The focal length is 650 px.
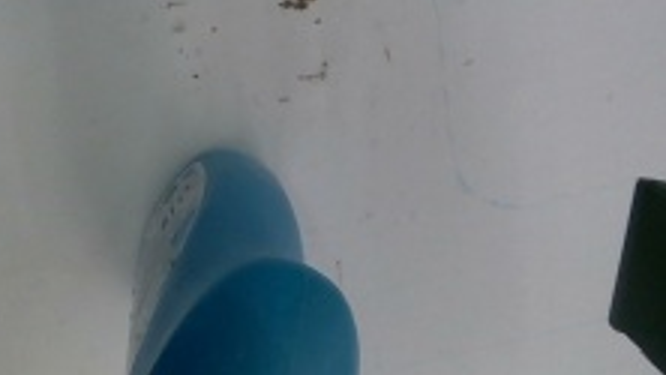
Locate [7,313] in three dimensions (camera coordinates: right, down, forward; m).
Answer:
(-0.153, 0.060, 0.290)

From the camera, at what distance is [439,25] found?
30.6 centimetres

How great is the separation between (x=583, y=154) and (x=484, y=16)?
8.6cm

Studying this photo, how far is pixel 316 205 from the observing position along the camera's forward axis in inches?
12.36

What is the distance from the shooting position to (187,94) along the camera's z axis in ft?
0.937

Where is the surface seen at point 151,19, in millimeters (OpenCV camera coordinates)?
(-79, -73, 274)

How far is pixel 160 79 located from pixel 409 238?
143mm

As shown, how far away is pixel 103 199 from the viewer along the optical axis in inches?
11.34

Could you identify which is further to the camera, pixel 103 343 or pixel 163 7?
pixel 103 343

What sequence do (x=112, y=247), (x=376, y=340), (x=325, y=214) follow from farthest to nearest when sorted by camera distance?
1. (x=376, y=340)
2. (x=325, y=214)
3. (x=112, y=247)

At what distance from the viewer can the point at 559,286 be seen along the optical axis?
1.169 ft

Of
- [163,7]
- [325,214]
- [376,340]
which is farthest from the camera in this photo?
[376,340]

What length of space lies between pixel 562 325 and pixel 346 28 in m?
0.193

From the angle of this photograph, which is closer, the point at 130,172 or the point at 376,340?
the point at 130,172

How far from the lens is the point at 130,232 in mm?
295

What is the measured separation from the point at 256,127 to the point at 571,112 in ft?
0.500

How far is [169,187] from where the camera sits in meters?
0.288

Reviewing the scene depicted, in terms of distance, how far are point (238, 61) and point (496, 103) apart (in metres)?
0.124

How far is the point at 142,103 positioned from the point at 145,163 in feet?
0.091

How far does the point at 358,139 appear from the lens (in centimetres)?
31.0

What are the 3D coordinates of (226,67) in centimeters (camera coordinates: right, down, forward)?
(-4.8, -5.4, 28.7)

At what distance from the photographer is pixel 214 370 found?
0.480 ft

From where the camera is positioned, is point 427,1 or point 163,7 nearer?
point 163,7
